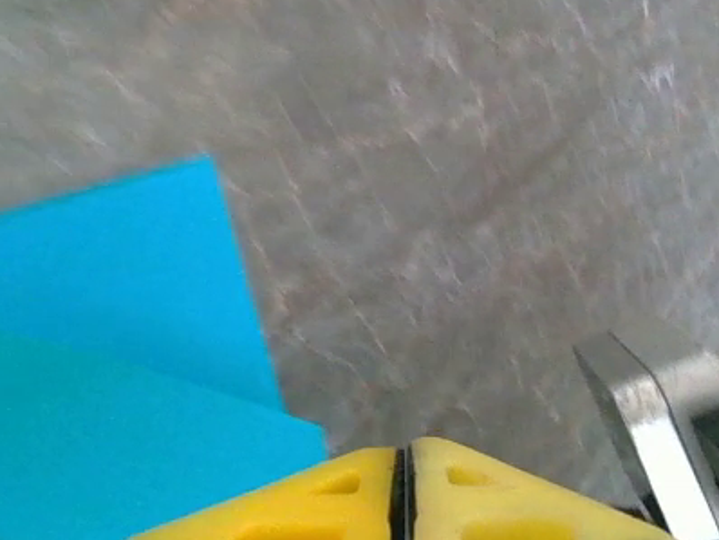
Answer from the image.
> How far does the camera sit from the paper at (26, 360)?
The camera is 12.4cm from the paper at (26, 360).
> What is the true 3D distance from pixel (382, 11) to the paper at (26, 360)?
Estimated: 11.9cm.
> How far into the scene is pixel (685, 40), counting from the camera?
Pixel (685, 40) sits about 30.6cm away.
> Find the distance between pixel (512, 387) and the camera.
22.0cm.
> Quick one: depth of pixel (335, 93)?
The camera is 17.2cm from pixel (335, 93).
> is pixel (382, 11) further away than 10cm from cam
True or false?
True
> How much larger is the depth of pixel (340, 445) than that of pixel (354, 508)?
Around 10.0cm, I think.
